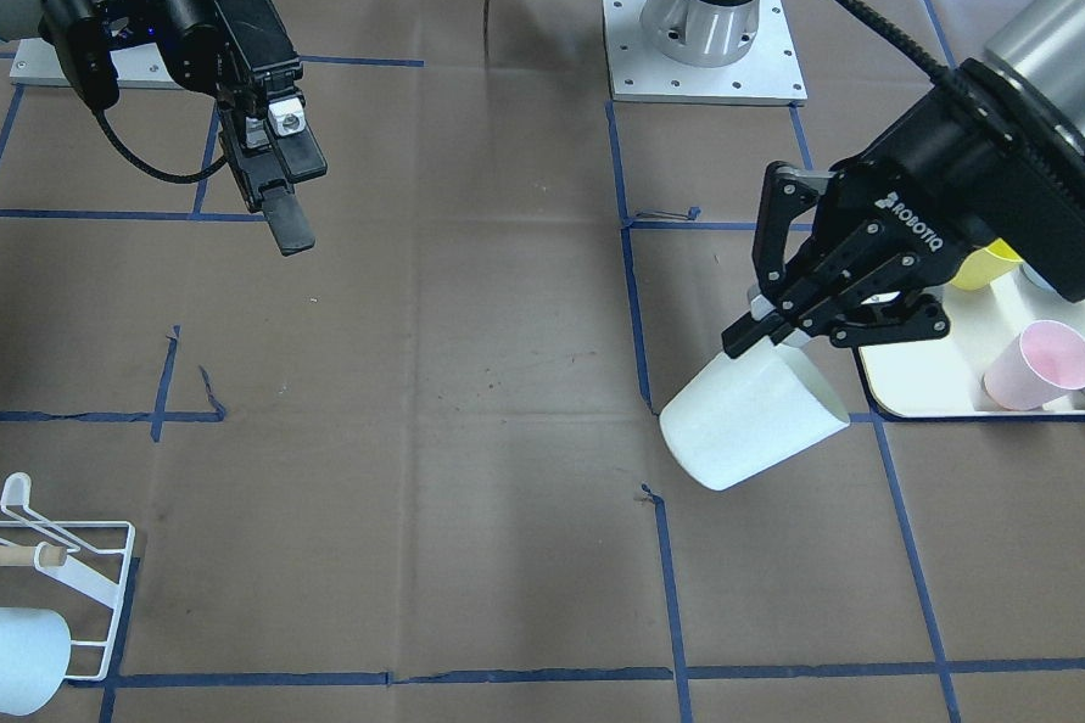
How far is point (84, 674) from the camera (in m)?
0.720
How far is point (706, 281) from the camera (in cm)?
95.1
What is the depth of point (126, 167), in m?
0.984
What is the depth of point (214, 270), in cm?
93.0
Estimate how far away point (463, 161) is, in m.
1.019
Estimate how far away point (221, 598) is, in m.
0.760
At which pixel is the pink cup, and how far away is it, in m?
(1050, 360), 0.873 m
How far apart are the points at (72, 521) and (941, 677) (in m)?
0.798
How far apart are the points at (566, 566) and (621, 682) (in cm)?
10.7
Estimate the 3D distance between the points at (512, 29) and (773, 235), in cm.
76.4
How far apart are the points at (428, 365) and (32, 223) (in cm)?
47.6
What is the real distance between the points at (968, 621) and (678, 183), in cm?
53.9
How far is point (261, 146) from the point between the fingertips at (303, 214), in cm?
6.1
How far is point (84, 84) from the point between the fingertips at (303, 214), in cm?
15.9
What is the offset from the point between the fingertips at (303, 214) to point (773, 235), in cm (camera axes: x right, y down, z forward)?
25.2, 1.6, -5.9
